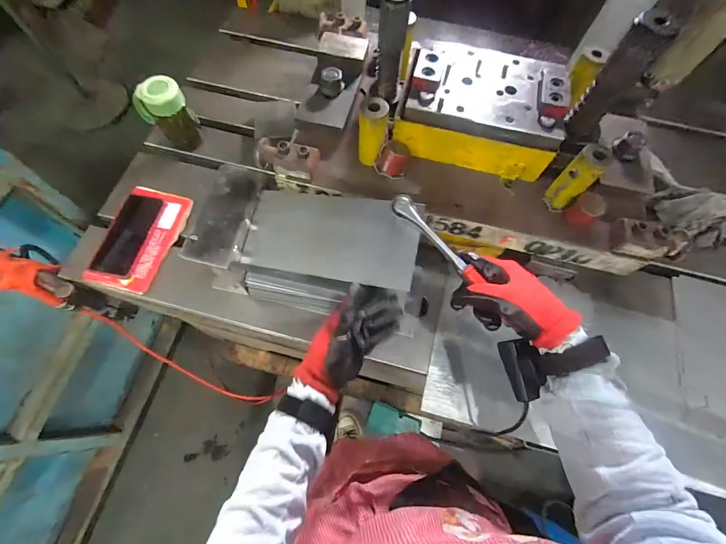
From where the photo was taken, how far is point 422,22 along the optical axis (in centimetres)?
122.1

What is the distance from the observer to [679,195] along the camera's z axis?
0.608 meters

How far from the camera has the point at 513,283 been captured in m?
0.371

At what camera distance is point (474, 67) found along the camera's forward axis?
0.503 metres

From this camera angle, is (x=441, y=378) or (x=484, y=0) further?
(x=484, y=0)

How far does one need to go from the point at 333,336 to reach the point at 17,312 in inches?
35.09

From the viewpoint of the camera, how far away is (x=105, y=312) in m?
0.646

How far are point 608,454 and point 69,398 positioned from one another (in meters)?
1.303

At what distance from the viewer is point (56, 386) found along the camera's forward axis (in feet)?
3.038

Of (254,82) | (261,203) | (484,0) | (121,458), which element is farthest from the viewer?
(484,0)

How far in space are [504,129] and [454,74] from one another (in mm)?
117

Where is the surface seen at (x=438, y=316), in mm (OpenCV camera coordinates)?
(130, 78, 573)

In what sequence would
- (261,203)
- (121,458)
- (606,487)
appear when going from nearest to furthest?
(606,487), (261,203), (121,458)

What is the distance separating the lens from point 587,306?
55.8 cm

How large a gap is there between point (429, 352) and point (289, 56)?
749 mm

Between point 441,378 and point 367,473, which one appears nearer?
point 367,473

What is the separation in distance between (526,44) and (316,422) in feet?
4.629

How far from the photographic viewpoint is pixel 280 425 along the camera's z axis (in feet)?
1.195

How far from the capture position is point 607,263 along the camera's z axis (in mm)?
514

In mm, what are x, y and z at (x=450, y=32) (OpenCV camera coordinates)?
(325, -886, 1225)

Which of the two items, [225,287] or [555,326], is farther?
[225,287]

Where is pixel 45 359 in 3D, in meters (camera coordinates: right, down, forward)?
(-0.853, 0.235, 0.890)

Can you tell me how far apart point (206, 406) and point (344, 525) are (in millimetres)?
1294
